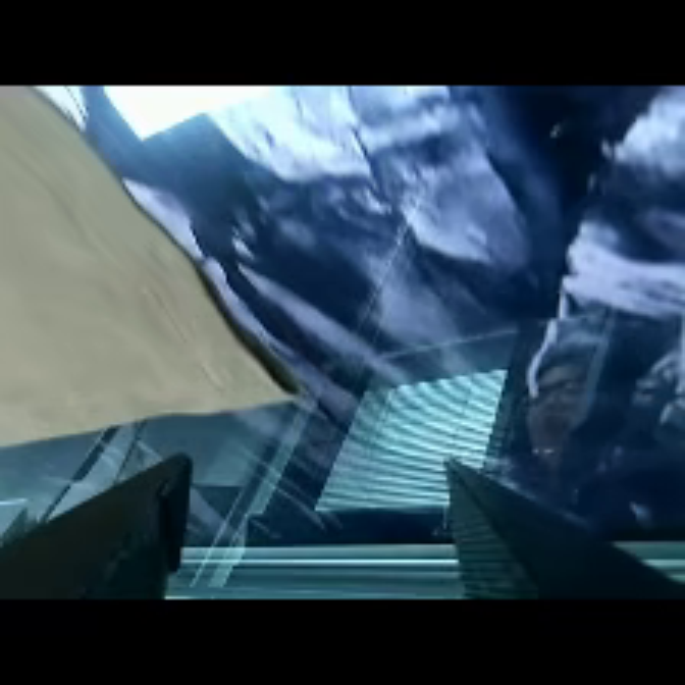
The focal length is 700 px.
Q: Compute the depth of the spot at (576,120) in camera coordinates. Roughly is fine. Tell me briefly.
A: It's about 0.16 meters away.
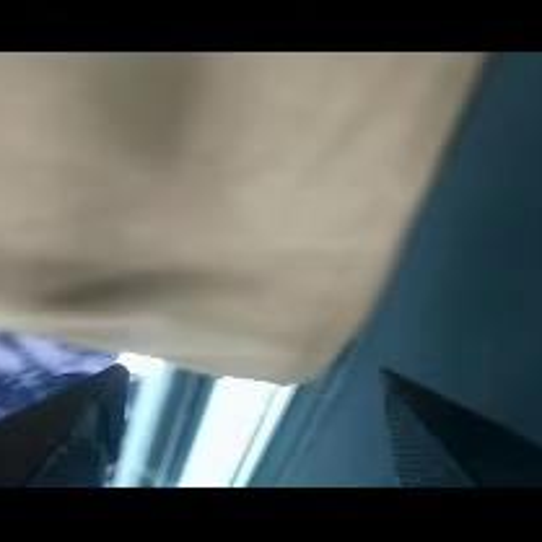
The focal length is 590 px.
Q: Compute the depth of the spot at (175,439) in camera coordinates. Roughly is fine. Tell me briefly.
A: It's about 0.37 meters away.
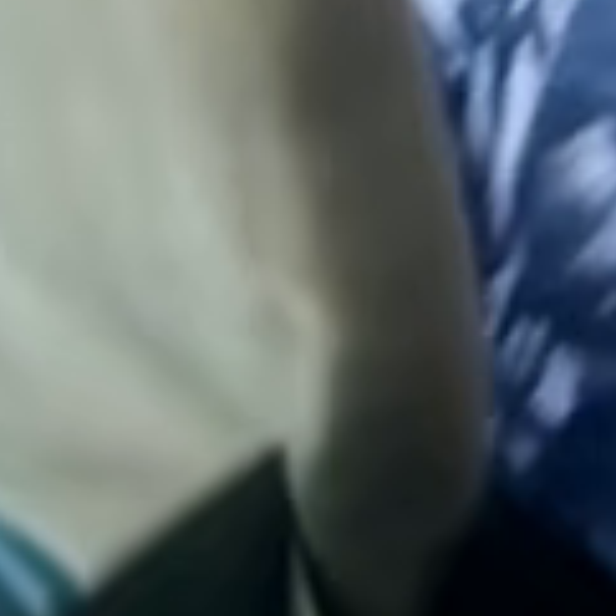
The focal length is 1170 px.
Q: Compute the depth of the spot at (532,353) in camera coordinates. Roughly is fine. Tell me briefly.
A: It's about 0.17 meters away.
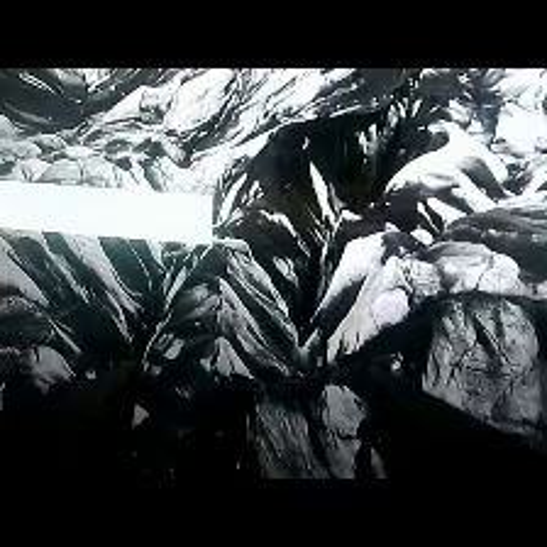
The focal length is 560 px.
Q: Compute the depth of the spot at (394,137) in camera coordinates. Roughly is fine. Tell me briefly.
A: It's about 0.27 meters away.
